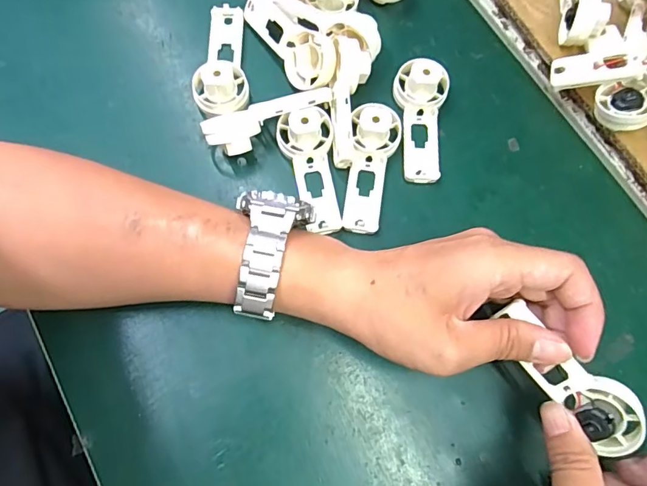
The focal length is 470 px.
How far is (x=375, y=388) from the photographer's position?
29.8 centimetres

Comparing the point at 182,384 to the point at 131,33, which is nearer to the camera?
the point at 182,384

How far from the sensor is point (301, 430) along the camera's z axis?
0.29 m

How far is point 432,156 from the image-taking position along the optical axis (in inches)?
13.58

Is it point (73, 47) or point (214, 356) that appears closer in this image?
point (214, 356)

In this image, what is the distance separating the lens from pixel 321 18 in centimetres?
34.9

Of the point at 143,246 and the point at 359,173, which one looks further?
the point at 359,173

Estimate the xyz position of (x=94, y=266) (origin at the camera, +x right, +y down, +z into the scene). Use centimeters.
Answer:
(-12.4, 1.3, 25.6)

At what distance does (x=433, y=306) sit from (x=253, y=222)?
107mm

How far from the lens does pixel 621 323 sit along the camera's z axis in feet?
1.03

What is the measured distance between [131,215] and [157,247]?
22 millimetres

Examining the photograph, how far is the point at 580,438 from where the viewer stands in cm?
24.1

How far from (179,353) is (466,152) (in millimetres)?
244

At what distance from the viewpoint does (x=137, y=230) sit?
0.26 metres

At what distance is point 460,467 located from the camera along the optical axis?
0.29m

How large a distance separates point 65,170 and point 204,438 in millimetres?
175

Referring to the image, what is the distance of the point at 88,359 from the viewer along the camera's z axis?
11.63 inches

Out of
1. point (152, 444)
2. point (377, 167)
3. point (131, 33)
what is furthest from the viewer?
point (131, 33)

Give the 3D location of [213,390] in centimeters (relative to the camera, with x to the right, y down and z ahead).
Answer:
(-6.8, 9.1, 29.3)

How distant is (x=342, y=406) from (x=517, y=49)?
30.7cm

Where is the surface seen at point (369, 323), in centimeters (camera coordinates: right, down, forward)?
(2.4, 4.2, 24.9)

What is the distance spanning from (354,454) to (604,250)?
0.22 m

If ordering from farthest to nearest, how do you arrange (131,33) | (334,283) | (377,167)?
(131,33) > (377,167) > (334,283)
